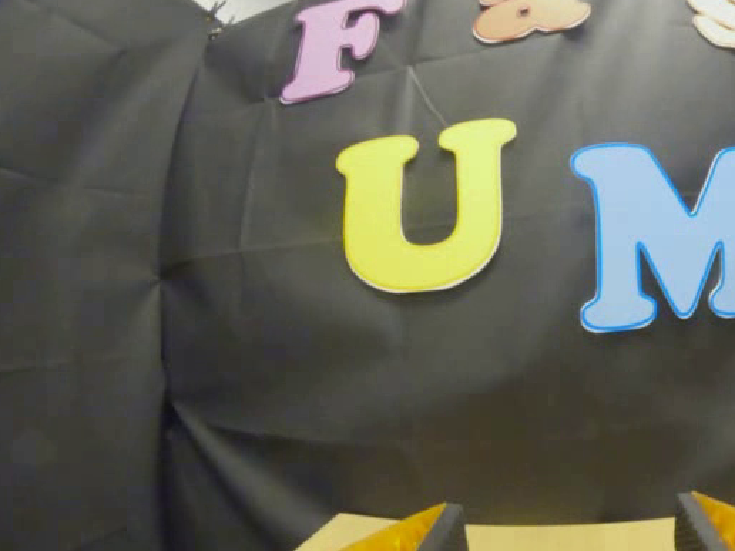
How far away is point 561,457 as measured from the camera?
2.079 feet

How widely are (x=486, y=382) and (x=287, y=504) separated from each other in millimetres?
561

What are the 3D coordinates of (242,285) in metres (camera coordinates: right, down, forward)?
(-0.278, 0.020, 0.979)

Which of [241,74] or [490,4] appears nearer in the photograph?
[490,4]

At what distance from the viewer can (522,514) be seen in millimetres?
653

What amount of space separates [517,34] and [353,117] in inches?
15.16

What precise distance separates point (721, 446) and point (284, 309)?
849mm

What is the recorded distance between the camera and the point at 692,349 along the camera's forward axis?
0.56m

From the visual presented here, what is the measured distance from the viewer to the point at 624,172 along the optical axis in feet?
2.12

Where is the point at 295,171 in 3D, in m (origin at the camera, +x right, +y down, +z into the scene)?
(-0.167, -0.246, 0.959)

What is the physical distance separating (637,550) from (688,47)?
102.6cm

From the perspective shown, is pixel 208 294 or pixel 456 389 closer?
pixel 456 389

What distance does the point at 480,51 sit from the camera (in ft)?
2.67

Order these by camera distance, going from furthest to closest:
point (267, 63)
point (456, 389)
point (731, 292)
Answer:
point (267, 63)
point (456, 389)
point (731, 292)

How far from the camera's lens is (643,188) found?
2.059 feet

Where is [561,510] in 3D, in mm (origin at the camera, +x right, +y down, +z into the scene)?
(291, 454, 621)

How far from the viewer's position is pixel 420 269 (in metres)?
0.79

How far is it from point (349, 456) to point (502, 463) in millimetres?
295

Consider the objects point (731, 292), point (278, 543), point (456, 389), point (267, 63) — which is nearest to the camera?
point (731, 292)

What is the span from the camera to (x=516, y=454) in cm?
66.9

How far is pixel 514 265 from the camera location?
71.1 centimetres

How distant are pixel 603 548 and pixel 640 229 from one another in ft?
1.92

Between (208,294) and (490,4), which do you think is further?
(208,294)
